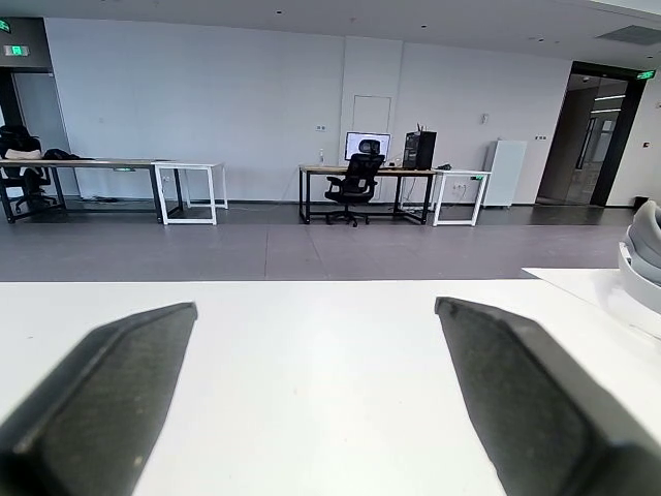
1. depth from camera for point column 652, row 351
11.8 in
2. Distance of point column 304, row 482 from the lens?
6.9 in
3. Point column 644, row 271 and point column 546, row 452: distance?
18.3 in
4. Can you tell how far point column 142, row 392 is from the camera?
2.7 in
5. how far past point column 65, row 478 is point column 644, row 271, depth-wise
12.6 in
6. Tell me the distance from the camera to point column 133, row 460.
2.6 in
7. Give an estimate of the distance between point column 652, row 351 and point column 304, row 482.
13.9 in
